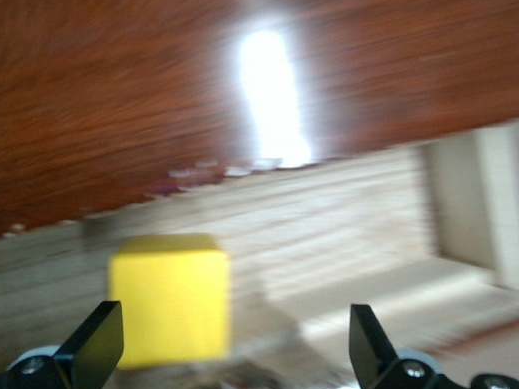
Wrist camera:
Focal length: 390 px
Q1. whats the distance to the yellow block at x=170, y=299 from the gripper fingers
Answer in m.
A1. Roughly 0.030 m.

